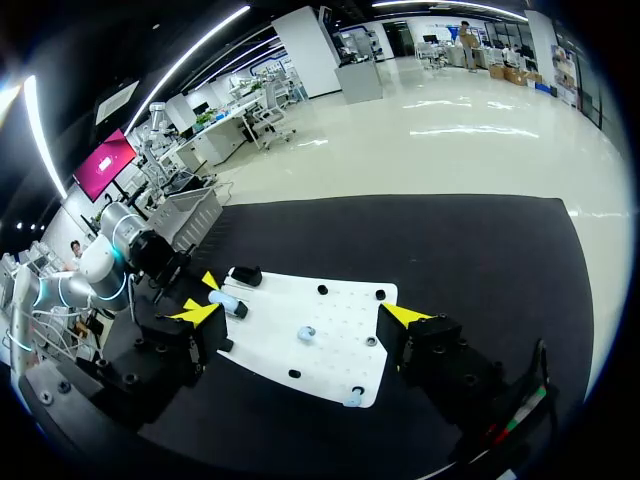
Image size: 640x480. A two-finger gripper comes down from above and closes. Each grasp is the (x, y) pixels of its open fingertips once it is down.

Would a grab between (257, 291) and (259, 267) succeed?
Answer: Yes

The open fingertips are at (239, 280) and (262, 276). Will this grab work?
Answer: No

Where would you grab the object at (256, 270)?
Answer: [[243, 293], [250, 265]]

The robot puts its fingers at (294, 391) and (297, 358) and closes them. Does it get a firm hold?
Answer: Yes

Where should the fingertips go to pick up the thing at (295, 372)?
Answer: [[295, 386], [296, 363]]

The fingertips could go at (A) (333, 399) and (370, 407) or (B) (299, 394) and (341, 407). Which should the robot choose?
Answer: A

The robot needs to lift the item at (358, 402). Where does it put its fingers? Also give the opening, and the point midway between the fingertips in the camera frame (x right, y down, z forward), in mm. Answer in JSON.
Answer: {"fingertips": [[334, 395], [372, 404]], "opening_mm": 45, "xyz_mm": [49, 181, 174]}

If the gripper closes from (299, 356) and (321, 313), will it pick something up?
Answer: Yes

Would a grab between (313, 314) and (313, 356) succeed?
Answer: Yes

